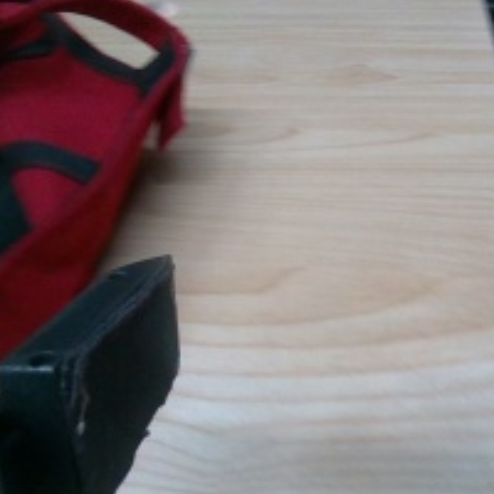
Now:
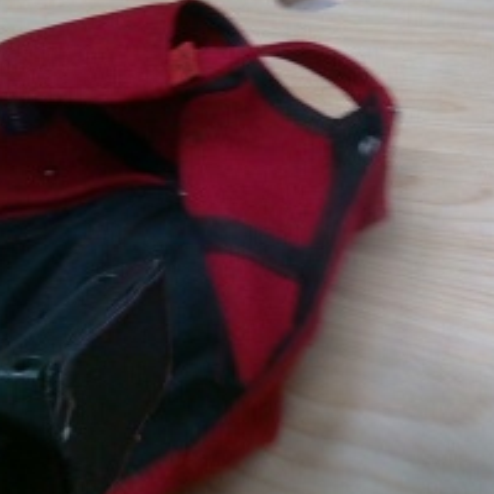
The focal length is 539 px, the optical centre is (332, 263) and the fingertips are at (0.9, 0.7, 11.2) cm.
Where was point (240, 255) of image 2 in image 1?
[45, 168]
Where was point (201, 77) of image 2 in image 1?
out of view
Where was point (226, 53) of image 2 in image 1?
[22, 4]
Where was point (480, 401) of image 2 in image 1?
[282, 272]
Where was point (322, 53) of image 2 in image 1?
[116, 2]
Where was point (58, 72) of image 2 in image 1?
out of view
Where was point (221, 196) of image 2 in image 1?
[27, 126]
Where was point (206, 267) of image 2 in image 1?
[13, 184]
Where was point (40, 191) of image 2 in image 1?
out of view
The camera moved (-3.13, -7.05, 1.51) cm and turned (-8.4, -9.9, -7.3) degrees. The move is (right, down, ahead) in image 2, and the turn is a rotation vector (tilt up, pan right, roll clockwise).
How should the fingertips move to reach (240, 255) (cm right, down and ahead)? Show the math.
Match in image 1: (45, 168)
Lens distortion: small
Corrected for the turn = (45, 168) rotated by (8.4, 9.9, 7.3) degrees = (165, 64)
Disparity in y = 64 − 255 = -191 px
Pixels from centre = 64 − 263 = -199 px
Depth = (focal length × move down − pixels from centre × move ahead) ÷ disparity = (539 × (-7.05) − (-199) × 1.51) ÷ (-191) = (-3799.95 − (-300.49)) ÷ (-191) = -3499.46 ÷ (-191) = 18.3 cm
Right of the camera = (x − centre x) × depth ÷ focal length = (240 − 332) × 18.3 ÷ 539 = -3.1 cm
Down from the camera = (y − centre y) × depth ÷ focal length = (255 − 263) × 18.3 ÷ 539 = -0.3 cm
From the fingertips = (right, down, depth) − fingertips = (-3.1, -0.3, 18.3) − (0.9, 0.7, 11.2) = (-4.0, -1.0, 7.1) cm
Between the fingers? no
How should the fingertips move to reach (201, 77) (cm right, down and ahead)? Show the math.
Match in image 1: out of view, so can't triangulate
Depth by eye ≈ 19.0 cm
Right of the camera = (x − centre x) × depth ÷ focal length = (201 − 332) × 19.0 ÷ 539 = -4.6 cm
Down from the camera = (y − centre y) × depth ÷ focal length = (77 − 263) × 19.0 ÷ 539 = -6.6 cm
From the fingertips = (right, down, depth) − fingertips = (-4.6, -6.6, 19.0) − (0.9, 0.7, 11.2) = (-5.5, -7.3, 7.8) cm
Between the fingers? no
